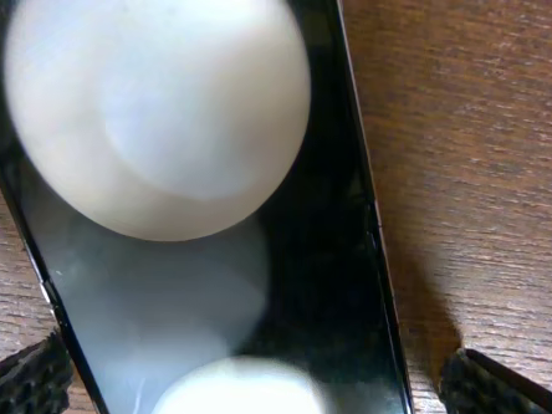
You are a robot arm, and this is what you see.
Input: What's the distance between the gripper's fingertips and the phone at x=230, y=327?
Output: 1.4 cm
